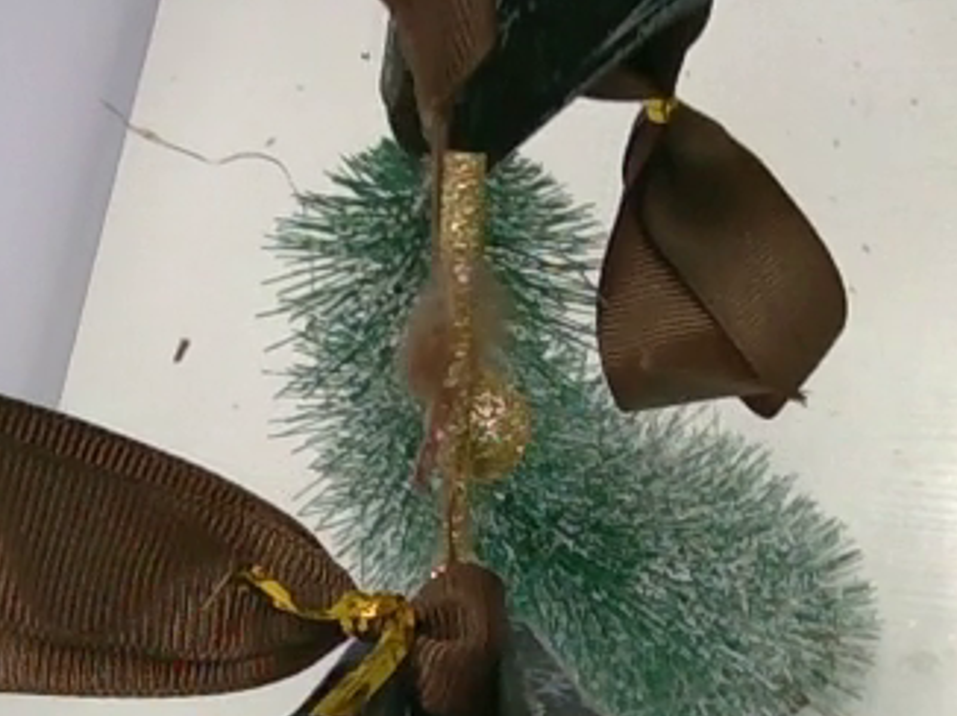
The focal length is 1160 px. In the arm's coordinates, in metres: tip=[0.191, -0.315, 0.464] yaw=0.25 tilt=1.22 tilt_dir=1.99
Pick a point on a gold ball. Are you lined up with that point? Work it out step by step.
Gold ball: at (497, 415)
Going straight down, the gripper lands at: (449, 640)
Offset right in the picture ≈ 0.018 m
Offset up in the picture ≈ 0.019 m
Picture right, in the arm's axes = (cos(yaw), sin(yaw)) = (cos(0.25), sin(0.25)) = (0.969, 0.247)
Picture up, in the arm's axes = (-sin(yaw), cos(yaw)) = (-0.247, 0.969)
Move = offset right × picture right + offset up × picture up = 0.018 × (0.969, 0.247) + 0.019 × (-0.247, 0.969) = (0.013, 0.023) m
New position = tip + move = (0.191, -0.315) + (0.013, 0.023) = (0.204, -0.292) m
Distance to move = √(0.013² + 0.023²) = 0.026 m
Lined up (within 0.02 m)? 0.026 ≥ 0.02, so no
